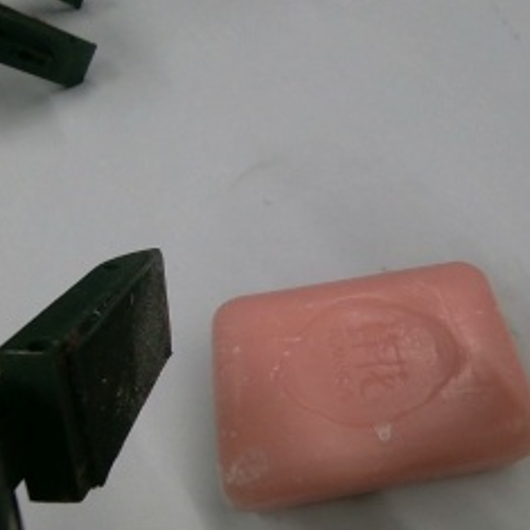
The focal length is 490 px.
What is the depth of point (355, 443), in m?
0.110
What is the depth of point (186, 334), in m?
0.158
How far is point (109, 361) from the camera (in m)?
0.074
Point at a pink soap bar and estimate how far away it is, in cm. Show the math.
Location: (373, 391)
Edge pixels: (216, 409), (517, 360)
Size in the image = sqrt((517 - 216)^2 + (409 - 360)^2) = 305 px
Physical size ≈ 7.4 cm
Distance from the camera = focal length * physical size / size in the image = 490 * 7.4 / 305 = 11.9 cm
